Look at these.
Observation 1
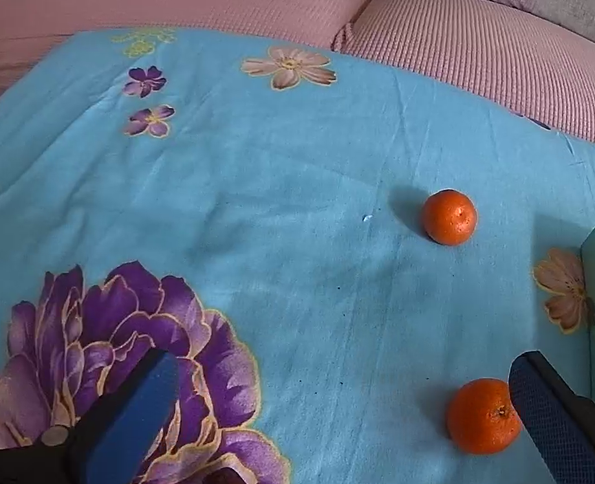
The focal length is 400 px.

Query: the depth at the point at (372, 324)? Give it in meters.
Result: 0.207 m
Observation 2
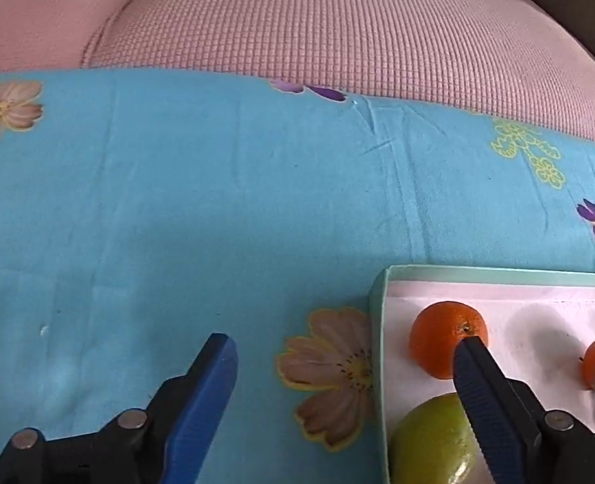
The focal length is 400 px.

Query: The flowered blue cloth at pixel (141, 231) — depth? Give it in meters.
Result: 0.204 m
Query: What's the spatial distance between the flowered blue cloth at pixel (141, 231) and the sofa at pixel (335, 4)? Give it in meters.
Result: 0.318 m
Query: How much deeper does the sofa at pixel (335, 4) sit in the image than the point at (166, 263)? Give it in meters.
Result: 0.170 m
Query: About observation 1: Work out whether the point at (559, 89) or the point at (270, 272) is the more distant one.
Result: The point at (559, 89)
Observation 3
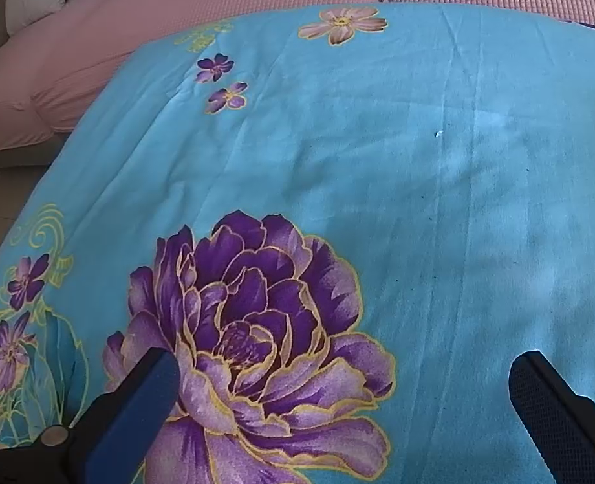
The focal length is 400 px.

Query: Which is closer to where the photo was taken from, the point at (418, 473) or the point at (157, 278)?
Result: The point at (418, 473)
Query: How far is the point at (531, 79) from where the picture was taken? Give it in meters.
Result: 0.255 m
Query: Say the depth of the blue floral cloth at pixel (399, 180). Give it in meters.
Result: 0.239 m
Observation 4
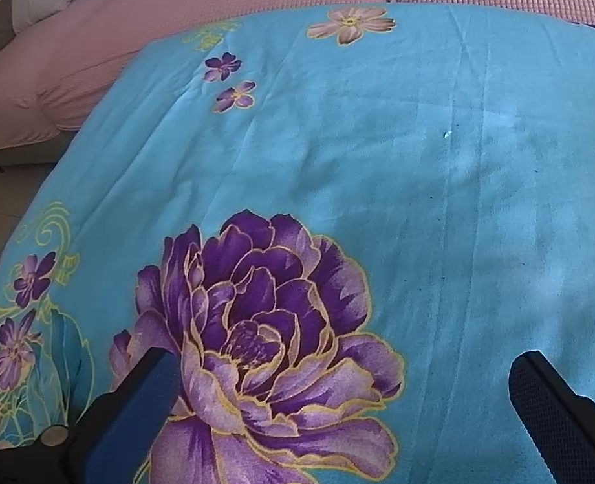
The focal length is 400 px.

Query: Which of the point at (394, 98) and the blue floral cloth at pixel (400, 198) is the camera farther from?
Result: The point at (394, 98)
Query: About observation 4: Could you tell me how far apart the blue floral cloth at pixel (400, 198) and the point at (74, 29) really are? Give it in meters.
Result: 0.899 m
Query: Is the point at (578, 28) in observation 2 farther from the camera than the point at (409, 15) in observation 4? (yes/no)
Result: Yes
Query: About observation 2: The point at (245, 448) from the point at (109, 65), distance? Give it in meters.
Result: 0.341 m
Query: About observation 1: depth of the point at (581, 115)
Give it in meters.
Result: 0.378 m
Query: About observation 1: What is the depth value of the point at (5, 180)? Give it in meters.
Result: 0.239 m
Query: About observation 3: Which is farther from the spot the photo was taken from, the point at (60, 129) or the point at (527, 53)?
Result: The point at (60, 129)
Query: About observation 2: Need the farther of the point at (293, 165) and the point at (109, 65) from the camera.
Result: The point at (109, 65)
